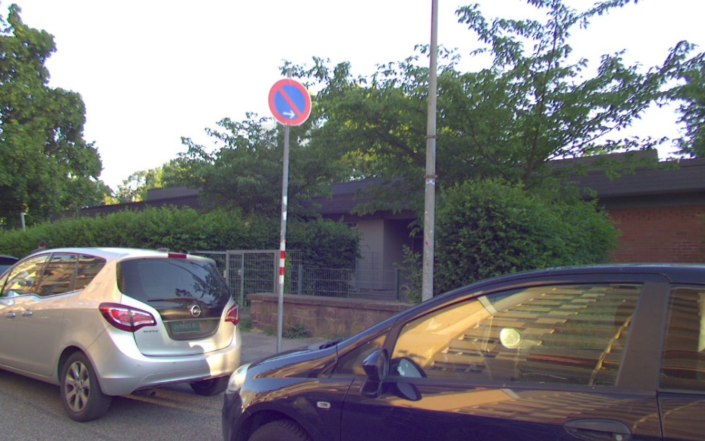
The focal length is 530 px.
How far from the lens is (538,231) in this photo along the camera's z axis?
8041mm

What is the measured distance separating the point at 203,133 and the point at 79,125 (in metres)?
11.4

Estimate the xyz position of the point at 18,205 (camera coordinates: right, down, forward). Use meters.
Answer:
(-15.08, -0.65, 22.41)

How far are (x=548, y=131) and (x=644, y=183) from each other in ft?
18.4

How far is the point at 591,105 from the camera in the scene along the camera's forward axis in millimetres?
11516

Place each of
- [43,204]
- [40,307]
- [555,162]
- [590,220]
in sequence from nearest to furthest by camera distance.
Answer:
1. [40,307]
2. [590,220]
3. [555,162]
4. [43,204]

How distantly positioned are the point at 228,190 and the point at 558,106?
9147 mm

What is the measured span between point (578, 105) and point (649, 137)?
1.70 meters

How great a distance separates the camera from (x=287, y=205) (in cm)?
1732

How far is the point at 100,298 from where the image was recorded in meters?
4.49

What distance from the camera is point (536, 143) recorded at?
10.1 metres

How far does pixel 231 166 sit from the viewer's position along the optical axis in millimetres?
17592

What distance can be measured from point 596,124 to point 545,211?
2.46 metres

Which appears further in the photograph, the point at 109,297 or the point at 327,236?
the point at 327,236

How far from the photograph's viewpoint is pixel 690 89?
1015 cm

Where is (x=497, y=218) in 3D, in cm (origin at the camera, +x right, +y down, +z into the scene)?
(208, -2, 789)

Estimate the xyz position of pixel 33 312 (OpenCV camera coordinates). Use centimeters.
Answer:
(-317, 88, 492)

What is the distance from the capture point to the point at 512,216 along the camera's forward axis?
7738 mm

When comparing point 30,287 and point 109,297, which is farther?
point 30,287

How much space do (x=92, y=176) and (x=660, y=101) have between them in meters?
25.2

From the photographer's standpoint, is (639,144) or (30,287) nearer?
(30,287)

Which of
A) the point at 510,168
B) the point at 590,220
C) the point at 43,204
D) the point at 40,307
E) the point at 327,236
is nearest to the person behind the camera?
the point at 40,307

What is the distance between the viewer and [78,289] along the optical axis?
15.5 feet
